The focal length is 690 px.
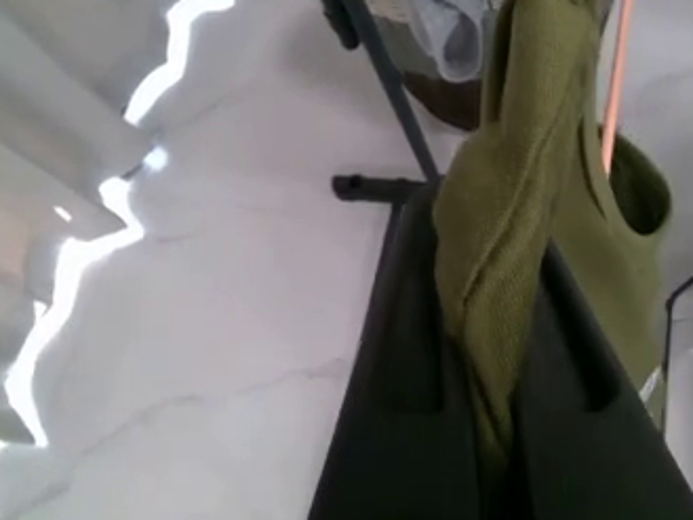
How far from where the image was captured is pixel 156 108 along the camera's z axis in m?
1.48

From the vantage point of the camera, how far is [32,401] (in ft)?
4.30

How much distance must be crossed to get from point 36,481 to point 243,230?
559 mm

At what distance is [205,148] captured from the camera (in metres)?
1.41

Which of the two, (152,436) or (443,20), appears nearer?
(443,20)

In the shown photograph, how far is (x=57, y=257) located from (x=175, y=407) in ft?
1.29

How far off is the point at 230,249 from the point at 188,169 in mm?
218

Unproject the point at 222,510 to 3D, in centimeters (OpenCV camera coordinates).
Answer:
(-19.3, 39.6, 112.3)

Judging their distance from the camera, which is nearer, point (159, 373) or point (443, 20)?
point (443, 20)

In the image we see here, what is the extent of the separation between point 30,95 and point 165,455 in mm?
649

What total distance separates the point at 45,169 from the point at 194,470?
572mm

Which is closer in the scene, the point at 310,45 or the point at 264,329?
the point at 264,329

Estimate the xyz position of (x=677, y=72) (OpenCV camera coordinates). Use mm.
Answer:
(564, -319, 1102)

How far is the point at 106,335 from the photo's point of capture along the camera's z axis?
51.92 inches

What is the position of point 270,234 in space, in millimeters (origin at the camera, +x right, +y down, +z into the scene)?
(-136, -47, 1279)

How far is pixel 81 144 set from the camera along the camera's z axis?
1.31m

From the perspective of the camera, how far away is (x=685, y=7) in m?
1.14

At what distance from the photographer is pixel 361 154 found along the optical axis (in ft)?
4.17

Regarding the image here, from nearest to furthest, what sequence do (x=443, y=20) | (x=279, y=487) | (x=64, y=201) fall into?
(x=443, y=20) < (x=279, y=487) < (x=64, y=201)

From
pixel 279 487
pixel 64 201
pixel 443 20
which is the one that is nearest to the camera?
pixel 443 20

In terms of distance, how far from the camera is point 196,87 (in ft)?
4.83

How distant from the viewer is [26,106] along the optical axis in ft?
3.92

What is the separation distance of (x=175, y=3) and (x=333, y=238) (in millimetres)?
690
